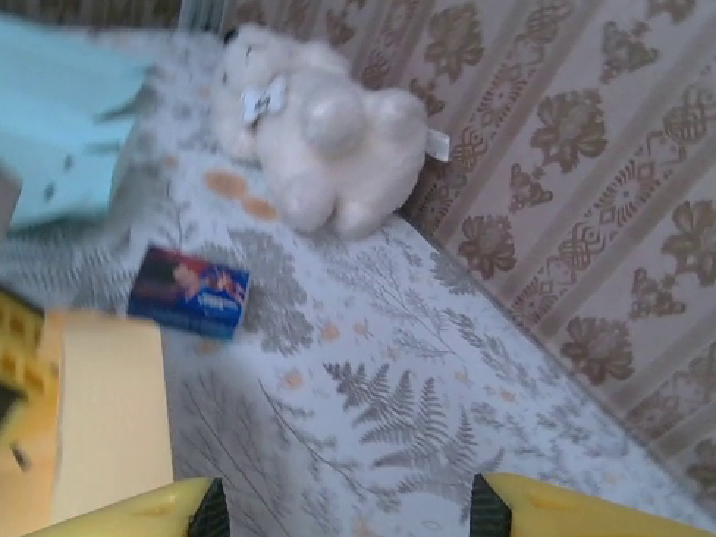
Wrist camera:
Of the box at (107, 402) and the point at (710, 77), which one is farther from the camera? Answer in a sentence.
The more distant is the point at (710, 77).
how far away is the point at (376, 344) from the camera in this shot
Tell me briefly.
Roughly 17.7 inches.
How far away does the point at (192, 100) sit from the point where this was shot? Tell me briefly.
Close to 23.7 inches.
